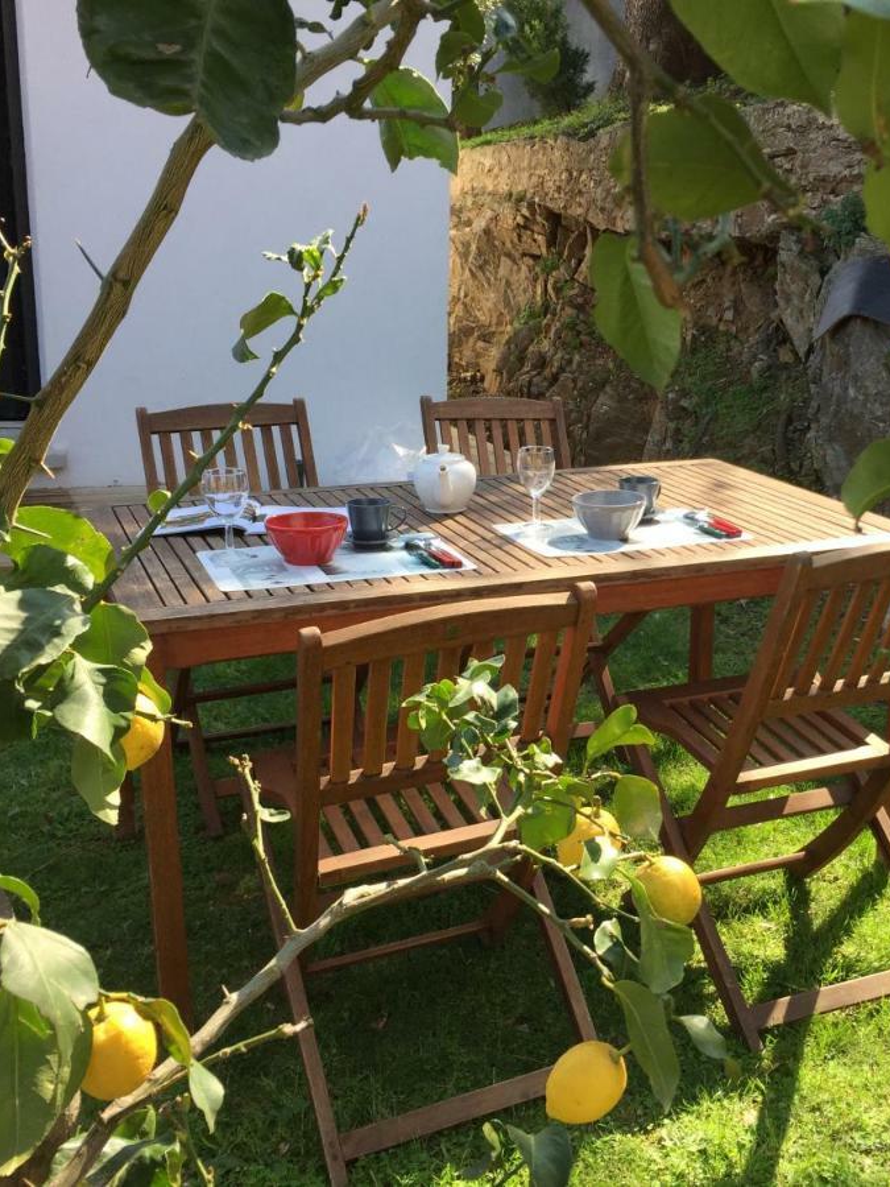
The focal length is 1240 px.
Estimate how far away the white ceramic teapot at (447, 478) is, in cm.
333.2
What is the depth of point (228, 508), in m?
3.037
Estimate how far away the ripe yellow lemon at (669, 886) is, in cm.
77.7
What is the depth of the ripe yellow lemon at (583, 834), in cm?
81.4
